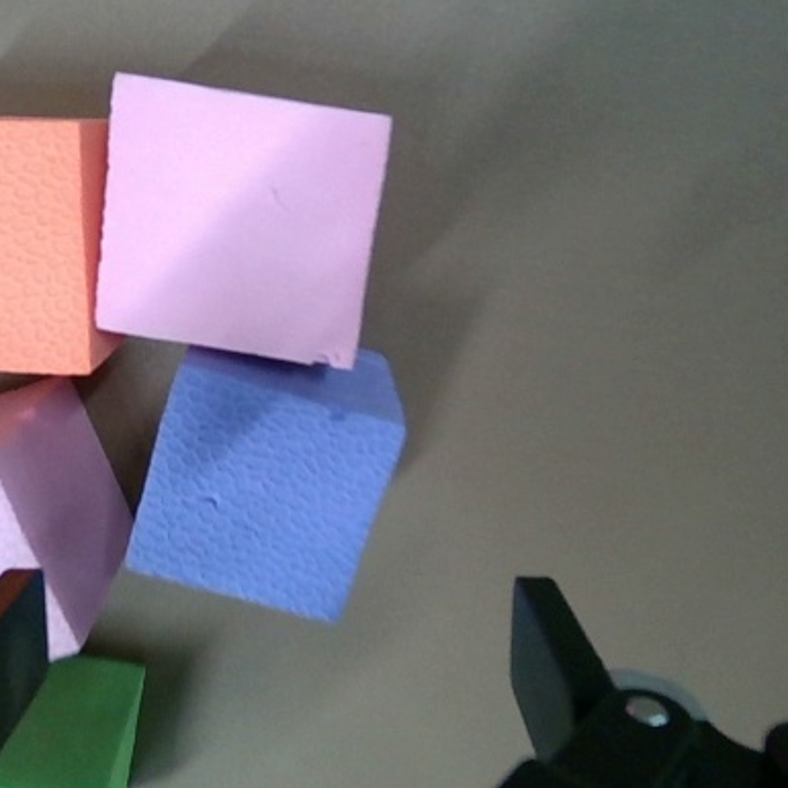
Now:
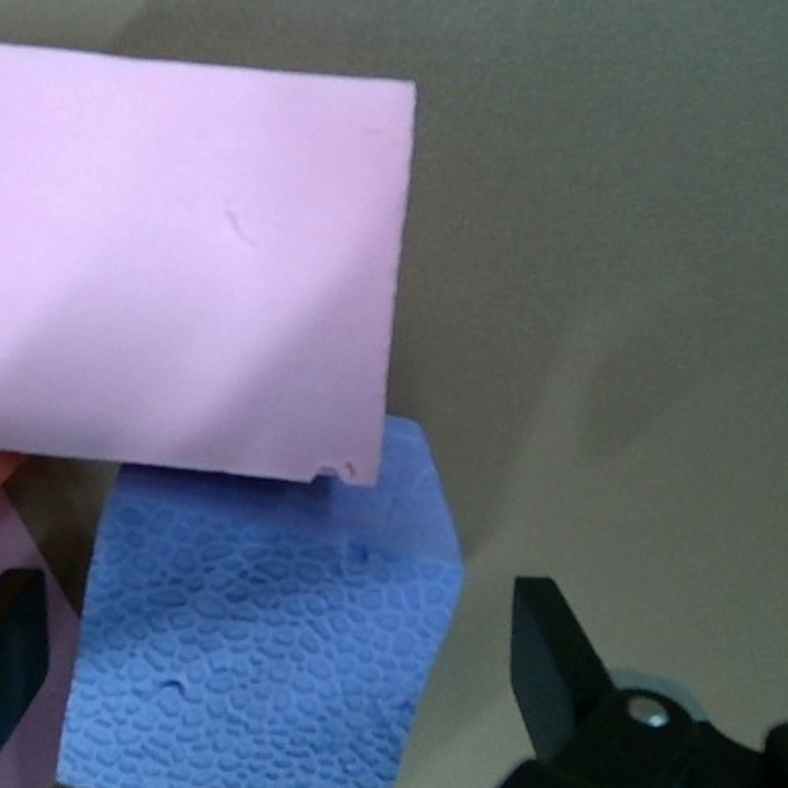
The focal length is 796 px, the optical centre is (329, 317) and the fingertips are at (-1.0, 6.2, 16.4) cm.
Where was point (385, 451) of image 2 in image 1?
[359, 355]
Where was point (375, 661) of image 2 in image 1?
[345, 490]
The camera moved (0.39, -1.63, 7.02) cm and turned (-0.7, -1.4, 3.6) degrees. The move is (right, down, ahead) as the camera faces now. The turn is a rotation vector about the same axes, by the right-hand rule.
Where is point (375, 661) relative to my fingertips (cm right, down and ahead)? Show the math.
In image 1: (345, 490)
Lens distortion: small
Without the rotation = (345, 490) rotated by (0.7, 1.4, -3.6) degrees = (375, 478)
Parallax in y = 478 − 661 = -183 px
Pixels from centre = 478 − 317 = 161 px
Depth = (focal length × move down − pixels from centre × move ahead) ÷ parallax = (796 × (-1.63) − 161 × 7.02) ÷ (-183) = (-1297.48 − 1130.22) ÷ (-183) = -2427.7 ÷ (-183) = 13.3 cm
Right of the camera = (x − centre x) × depth ÷ focal length = (375 − 329) × 13.3 ÷ 796 = 0.8 cm
Down from the camera = (y − centre y) × depth ÷ focal length = (661 − 317) × 13.3 ÷ 796 = 5.7 cm
Offset = (right, down, depth) − fingertips = (0.8, 5.7, 13.3) − (-1.0, 6.2, 16.4) = (1.8, -0.5, -3.1) cm
Between the fingers? maybe
